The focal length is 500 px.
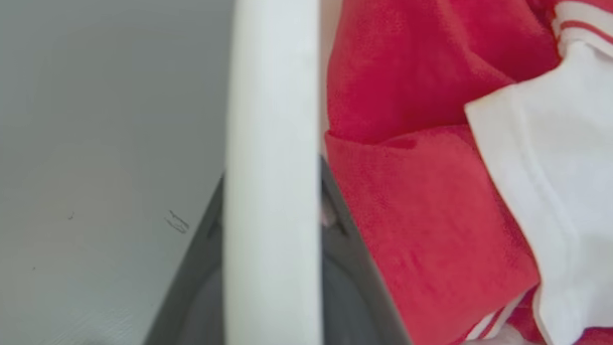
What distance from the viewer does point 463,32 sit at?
155mm

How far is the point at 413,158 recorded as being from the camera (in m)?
0.15

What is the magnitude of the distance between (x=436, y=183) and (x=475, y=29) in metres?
0.05

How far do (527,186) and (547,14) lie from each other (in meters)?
0.06

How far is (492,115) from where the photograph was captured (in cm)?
15.0

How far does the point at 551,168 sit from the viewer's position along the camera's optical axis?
0.512 ft

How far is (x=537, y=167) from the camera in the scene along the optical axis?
15.6 cm

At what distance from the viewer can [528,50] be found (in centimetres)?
15.5

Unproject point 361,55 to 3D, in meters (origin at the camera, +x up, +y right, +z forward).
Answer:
(0.039, 0.018, 0.165)

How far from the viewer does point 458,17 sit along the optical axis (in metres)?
0.15

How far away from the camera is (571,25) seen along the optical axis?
151 millimetres

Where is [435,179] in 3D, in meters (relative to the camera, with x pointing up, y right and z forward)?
(-0.002, 0.038, 0.153)

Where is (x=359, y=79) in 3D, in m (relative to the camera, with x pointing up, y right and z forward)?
(0.031, 0.018, 0.167)

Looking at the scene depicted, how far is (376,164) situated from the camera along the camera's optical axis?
0.15 metres
